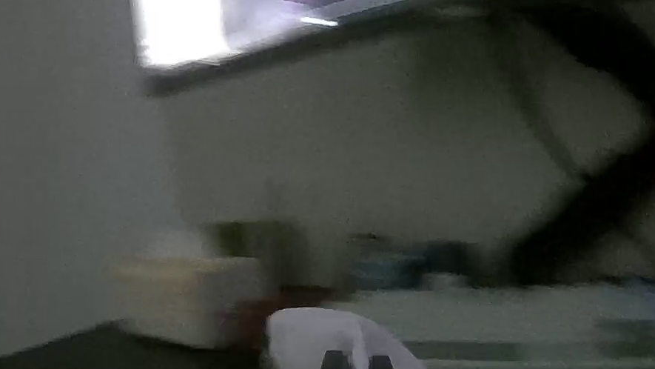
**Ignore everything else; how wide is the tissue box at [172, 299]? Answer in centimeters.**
The width across the tissue box at [172, 299] works out to 8.6 cm.

